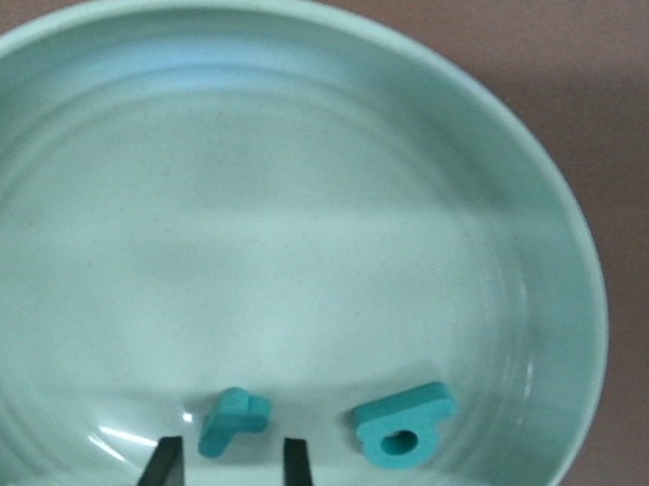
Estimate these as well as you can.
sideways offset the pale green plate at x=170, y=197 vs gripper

1.5 centimeters left.

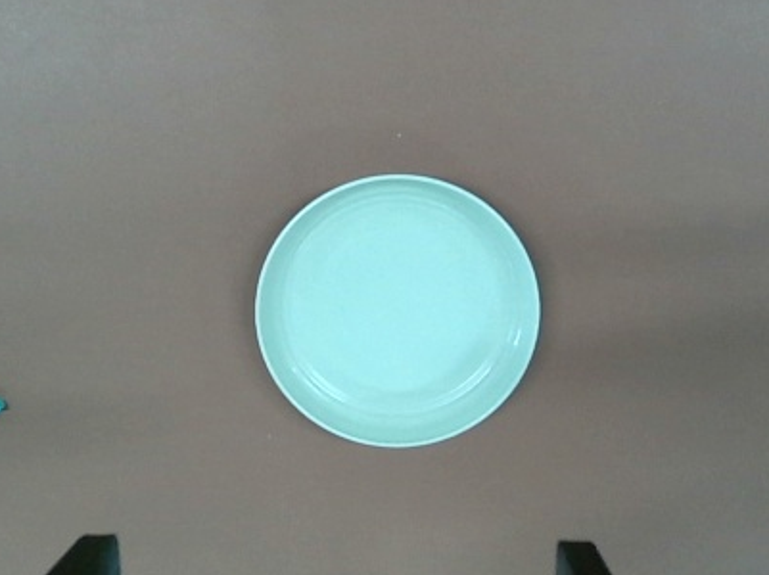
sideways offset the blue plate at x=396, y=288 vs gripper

1.6 centimeters right.

